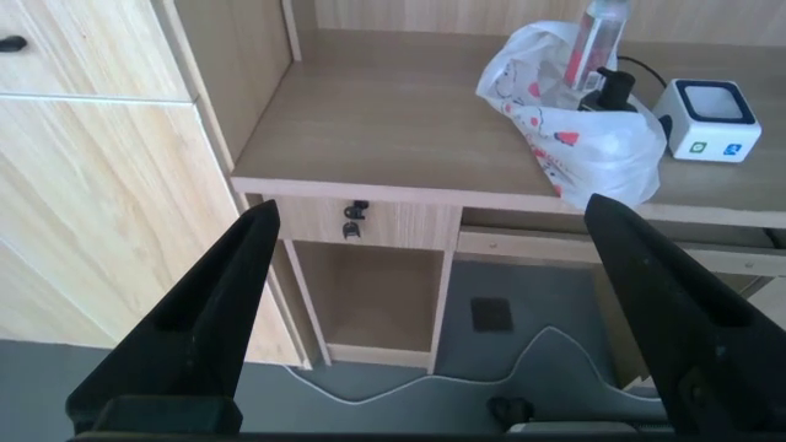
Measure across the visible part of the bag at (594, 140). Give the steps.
True size ≈ 30.0 cm
Opposite edges: (508, 41), (645, 200)
Apparent size = √((645 - 508)² + (200 - 41)²) = 210 px
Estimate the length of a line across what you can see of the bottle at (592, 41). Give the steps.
True size ≈ 5.5 cm
Opposite edges: (578, 35), (614, 50)
Apparent size = √((614 - 578)² + (50 - 35)²) = 39 px
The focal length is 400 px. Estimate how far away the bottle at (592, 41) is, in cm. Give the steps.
Distance = focal length × true size / apparent size = 400 × 5.5 / 39 = 56.4 cm
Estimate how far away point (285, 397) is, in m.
1.003
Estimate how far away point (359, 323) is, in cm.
100.0
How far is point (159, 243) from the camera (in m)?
0.646
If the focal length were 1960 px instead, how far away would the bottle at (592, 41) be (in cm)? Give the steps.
Distance = focal length × true size / apparent size = 1960 × 5.5 / 39 = 276.4 cm
